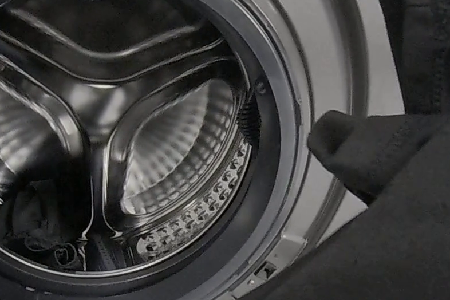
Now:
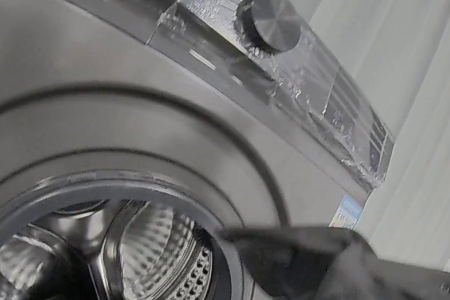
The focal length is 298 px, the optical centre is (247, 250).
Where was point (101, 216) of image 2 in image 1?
[120, 98]
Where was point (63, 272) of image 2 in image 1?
[60, 159]
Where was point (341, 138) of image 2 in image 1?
hidden
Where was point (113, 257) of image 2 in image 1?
[120, 159]
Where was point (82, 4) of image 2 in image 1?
out of view
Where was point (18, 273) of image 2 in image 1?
[6, 142]
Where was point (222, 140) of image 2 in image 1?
out of view
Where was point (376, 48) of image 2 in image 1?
out of view
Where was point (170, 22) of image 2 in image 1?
out of view
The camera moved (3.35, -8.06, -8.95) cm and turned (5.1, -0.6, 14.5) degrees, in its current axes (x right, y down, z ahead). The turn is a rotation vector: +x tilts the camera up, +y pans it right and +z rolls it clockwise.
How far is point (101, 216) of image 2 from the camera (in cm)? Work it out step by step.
In image 1: (120, 98)
Lens distortion: too large to triangulate
Depth by eye ≈ 51.2 cm
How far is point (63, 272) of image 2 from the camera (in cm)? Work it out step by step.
In image 1: (60, 159)
Lens distortion: too large to triangulate
Depth by eye ≈ 52.2 cm
